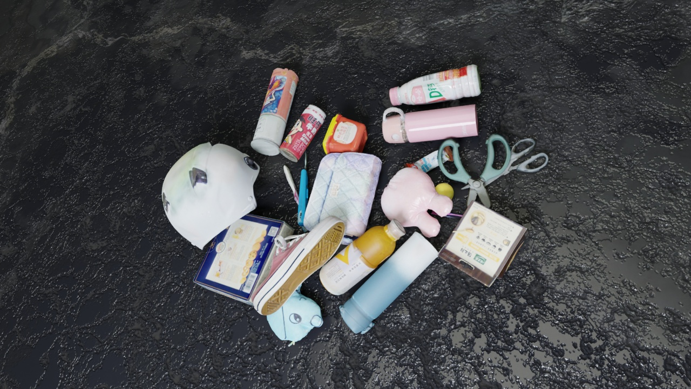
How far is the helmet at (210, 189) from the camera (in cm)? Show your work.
Edges: (170, 223), (252, 159)
Physical size across the line of sight ≈ 23.3 cm
Apparent size = √((252 − 170)² + (223 − 159)²) = 104 px
Focal length ≈ 500 px
Depth = focal length × physical size / apparent size = 500 × 23.3 / 104 = 112.0 cm
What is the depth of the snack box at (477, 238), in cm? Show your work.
Edges: (503, 216), (467, 274)
Physical size across the line of sight ≈ 12.8 cm
Apparent size = √((503 − 467)² + (274 − 216)²) = 68 px
Depth = focal length × physical size / apparent size = 500 × 12.8 / 68 = 94.1 cm
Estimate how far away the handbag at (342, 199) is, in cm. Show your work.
Edges: (366, 153), (346, 235)
Physical size across the line of sight ≈ 17.9 cm
Apparent size = √((366 − 346)² + (235 − 153)²) = 84 px
Depth = focal length × physical size / apparent size = 500 × 17.9 / 84 = 106.5 cm
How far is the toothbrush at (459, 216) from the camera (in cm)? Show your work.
Edges: (428, 212), (516, 220)
Physical size across the line of sight ≈ 17.2 cm
Apparent size = √((516 − 428)² + (220 − 212)²) = 88 px
Depth = focal length × physical size / apparent size = 500 × 17.2 / 88 = 97.7 cm
